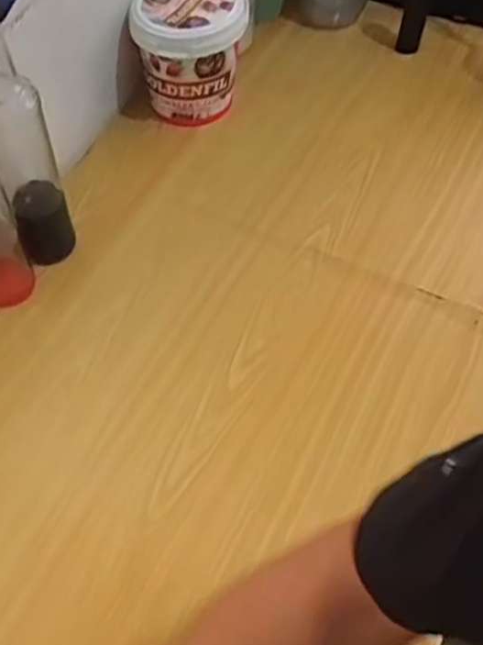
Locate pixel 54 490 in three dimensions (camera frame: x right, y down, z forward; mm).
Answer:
(-190, 170, 657)

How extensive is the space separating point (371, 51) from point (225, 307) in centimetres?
41.2

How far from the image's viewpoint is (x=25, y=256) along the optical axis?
67.8 centimetres

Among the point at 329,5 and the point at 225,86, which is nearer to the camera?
the point at 225,86

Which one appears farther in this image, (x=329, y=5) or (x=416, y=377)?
(x=329, y=5)

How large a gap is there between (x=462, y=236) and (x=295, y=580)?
20.52 inches

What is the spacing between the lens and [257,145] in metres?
0.82

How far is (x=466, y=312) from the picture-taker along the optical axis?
0.69m

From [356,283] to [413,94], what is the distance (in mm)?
309

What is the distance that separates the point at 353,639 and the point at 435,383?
1.100 feet

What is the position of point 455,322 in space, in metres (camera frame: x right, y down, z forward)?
(0.204, 0.002, 0.680)

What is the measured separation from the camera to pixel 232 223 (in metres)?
0.78

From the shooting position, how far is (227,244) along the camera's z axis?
0.77m

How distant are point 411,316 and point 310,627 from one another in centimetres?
37.5

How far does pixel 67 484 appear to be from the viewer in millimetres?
659

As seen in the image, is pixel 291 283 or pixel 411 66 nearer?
pixel 291 283

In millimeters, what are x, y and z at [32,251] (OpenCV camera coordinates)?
(-220, -74, 690)

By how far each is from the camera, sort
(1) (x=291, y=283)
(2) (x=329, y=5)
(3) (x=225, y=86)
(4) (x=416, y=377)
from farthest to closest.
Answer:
1. (2) (x=329, y=5)
2. (3) (x=225, y=86)
3. (1) (x=291, y=283)
4. (4) (x=416, y=377)

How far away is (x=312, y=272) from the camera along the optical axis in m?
0.73

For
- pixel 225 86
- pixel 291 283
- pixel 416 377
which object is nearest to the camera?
pixel 416 377

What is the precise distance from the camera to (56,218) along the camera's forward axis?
0.70m

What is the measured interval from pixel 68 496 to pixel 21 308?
8.00 inches

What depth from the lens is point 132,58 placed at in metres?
0.80
